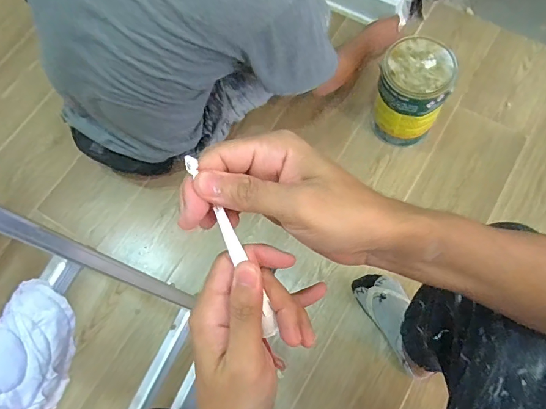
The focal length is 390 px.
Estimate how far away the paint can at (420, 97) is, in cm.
93.3
